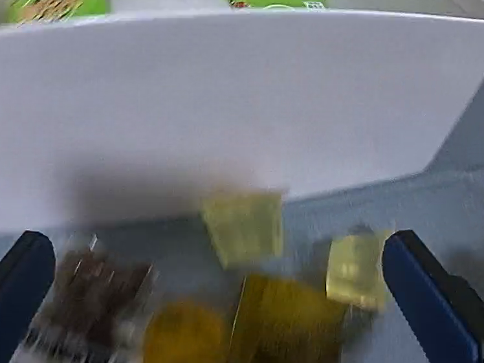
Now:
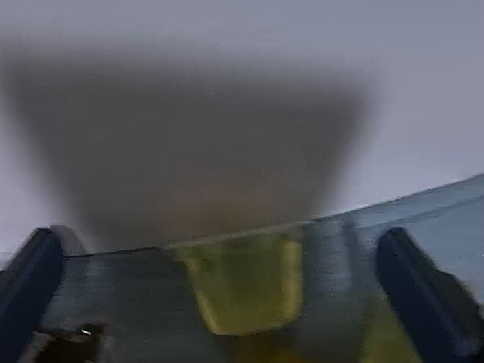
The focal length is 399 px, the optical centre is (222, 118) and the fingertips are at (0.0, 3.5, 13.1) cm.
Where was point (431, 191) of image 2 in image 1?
[373, 184]
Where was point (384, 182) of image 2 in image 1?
[337, 175]
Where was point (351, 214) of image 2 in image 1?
[314, 196]
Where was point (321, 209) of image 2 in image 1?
[292, 190]
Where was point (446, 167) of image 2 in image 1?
[384, 168]
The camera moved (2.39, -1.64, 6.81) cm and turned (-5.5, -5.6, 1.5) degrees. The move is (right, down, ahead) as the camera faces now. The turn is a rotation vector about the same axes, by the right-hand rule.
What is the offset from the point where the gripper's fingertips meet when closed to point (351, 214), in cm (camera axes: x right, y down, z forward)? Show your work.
Same point in image 1: (314, 196)
Lens distortion: small
Corrected for the turn = (314, 196) rotated by (5.5, 5.6, -1.5) degrees = (356, 155)
Parallax in y = 155 - 214 = -59 px
Pixels from centre = 155 - 118 = 37 px
Depth = (focal length * move down - pixels from centre * move ahead) / parallax = (399 * (-1.64) - 37 * 6.81) / (-59) = (-654.36 - 251.97) / (-59) = -906.33 / (-59) = 15.4 cm
Right of the camera: about 5.3 cm
Down from the camera: about 3.9 cm
From the fingertips = (right, down, depth) - fingertips = (5.3, 3.9, 15.4) - (0.0, 3.5, 13.1) = (5.3, 0.4, 2.3) cm
If I closed now, would that point be between the fingertips? no
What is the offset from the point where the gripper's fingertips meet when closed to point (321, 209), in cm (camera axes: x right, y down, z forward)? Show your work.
Same point in image 1: (292, 190)
Lens distortion: small
Corrected for the turn = (292, 190) rotated by (5.5, 5.6, -1.5) degrees = (333, 150)
Parallax in y = 150 - 209 = -59 px
Pixels from centre = 150 - 118 = 32 px
Depth = (focal length * move down - pixels from centre * move ahead) / parallax = (399 * (-1.64) - 32 * 6.81) / (-59) = (-654.36 - 217.92) / (-59) = -872.28 / (-59) = 14.8 cm
Right of the camera: about 3.8 cm
Down from the camera: about 3.5 cm
From the fingertips = (right, down, depth) - fingertips = (3.8, 3.5, 14.8) - (0.0, 3.5, 13.1) = (3.8, 0.0, 1.7) cm
If I closed now, would that point be between the fingertips? no
